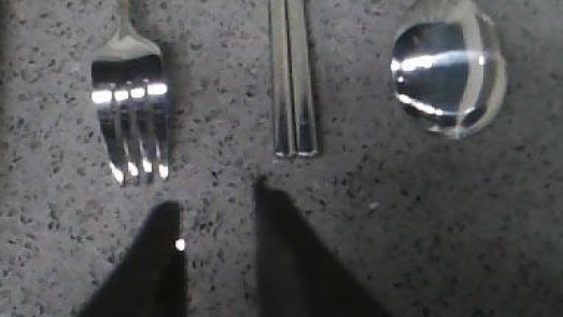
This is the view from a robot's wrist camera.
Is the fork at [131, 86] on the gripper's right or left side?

Left!

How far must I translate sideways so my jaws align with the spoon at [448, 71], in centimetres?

7.4cm right or so.

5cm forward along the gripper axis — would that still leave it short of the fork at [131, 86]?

Yes.

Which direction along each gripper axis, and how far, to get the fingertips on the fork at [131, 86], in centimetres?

It's 2.9cm left, 2.3cm down and 12.0cm forward in the gripper's frame.

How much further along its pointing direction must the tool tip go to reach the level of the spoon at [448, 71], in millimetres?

120mm.

